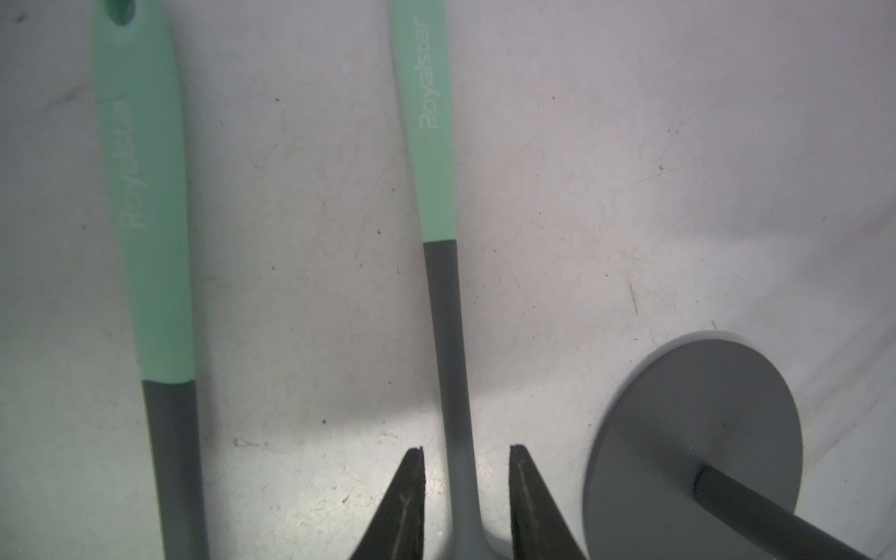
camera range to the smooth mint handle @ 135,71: 3 inches
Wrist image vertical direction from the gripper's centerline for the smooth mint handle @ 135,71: up
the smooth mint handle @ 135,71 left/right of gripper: left
